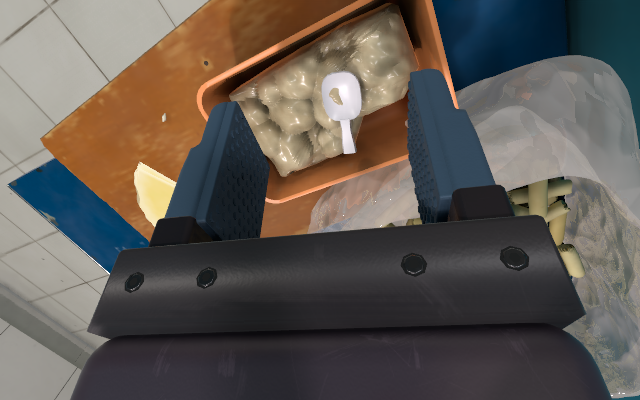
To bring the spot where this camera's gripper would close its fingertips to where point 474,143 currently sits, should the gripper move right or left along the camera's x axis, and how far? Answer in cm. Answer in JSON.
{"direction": "right", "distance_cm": 3.6}

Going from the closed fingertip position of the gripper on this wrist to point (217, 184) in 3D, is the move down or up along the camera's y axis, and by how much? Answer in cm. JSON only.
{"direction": "down", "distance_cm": 2.4}

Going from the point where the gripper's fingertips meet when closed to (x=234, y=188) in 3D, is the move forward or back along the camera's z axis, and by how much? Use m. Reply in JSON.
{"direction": "back", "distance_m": 0.021}

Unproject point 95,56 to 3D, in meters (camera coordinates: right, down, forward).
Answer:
(-0.675, -0.432, 0.976)

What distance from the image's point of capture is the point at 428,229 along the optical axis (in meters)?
0.066

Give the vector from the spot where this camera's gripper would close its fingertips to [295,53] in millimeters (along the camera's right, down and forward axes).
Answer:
(-17, -52, 52)

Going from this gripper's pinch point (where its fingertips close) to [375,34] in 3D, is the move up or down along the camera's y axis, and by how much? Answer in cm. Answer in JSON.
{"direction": "up", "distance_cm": 5.2}

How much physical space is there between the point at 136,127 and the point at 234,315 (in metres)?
0.238

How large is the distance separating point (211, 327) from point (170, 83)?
0.701ft

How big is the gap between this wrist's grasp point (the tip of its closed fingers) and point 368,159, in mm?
79

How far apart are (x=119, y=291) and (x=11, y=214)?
1852 millimetres

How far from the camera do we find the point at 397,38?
0.162 metres

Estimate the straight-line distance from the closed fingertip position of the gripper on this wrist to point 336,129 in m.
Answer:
0.066

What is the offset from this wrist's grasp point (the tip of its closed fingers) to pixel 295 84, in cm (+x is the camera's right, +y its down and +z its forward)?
(-1.7, -3.3, 4.5)

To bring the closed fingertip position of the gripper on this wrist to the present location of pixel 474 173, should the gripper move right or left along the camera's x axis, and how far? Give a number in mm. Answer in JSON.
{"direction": "right", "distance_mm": 34}

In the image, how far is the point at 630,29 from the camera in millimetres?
162

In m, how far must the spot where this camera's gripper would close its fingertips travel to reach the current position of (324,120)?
0.061

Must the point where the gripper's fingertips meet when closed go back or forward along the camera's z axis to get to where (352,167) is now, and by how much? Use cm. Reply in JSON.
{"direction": "forward", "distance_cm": 7.5}

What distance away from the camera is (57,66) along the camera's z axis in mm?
1005

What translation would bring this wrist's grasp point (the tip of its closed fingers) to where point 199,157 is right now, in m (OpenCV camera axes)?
(-0.042, 0.016, -0.025)
